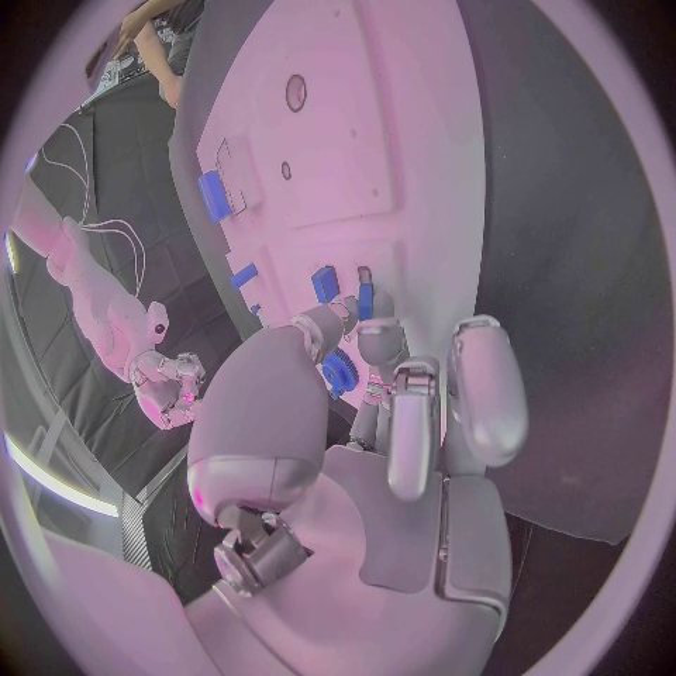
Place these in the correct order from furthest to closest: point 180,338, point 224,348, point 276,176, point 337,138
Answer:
point 224,348 → point 180,338 → point 276,176 → point 337,138

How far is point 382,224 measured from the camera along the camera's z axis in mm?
113

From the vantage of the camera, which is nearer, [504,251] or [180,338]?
[504,251]

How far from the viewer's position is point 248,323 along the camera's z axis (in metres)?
0.50

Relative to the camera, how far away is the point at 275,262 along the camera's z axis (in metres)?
0.23

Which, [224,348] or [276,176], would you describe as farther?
[224,348]

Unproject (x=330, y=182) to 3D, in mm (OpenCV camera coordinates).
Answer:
(-7, -85, 112)

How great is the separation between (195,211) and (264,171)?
1.367 feet

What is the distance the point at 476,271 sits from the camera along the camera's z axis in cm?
8.9

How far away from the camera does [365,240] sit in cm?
12.4

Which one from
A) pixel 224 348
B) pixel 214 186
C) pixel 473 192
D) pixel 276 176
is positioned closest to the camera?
pixel 473 192

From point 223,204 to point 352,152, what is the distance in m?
0.23

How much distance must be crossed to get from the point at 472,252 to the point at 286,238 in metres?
0.17

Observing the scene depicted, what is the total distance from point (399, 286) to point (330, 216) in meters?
0.06

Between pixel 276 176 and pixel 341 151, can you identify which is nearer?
pixel 341 151

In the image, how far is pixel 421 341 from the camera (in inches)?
5.56

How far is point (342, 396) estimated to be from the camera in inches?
12.11

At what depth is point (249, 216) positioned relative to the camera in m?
0.21

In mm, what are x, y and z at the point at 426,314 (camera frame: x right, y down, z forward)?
(60, -14, 127)

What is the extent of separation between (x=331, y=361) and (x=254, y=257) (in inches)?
6.12

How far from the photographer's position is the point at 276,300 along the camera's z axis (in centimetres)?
25.7

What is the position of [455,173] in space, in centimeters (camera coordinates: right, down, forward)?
(5.7, -6.6, 7.1)

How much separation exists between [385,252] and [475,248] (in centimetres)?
5.5
